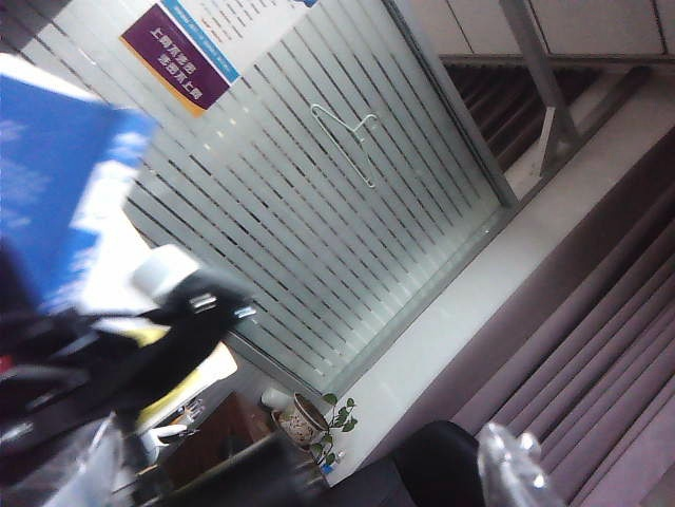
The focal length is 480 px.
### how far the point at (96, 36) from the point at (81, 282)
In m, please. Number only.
1.31

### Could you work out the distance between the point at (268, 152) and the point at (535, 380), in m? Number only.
1.13

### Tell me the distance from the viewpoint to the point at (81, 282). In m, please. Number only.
0.25

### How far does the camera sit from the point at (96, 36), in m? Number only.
1.29

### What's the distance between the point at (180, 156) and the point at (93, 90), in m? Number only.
0.28

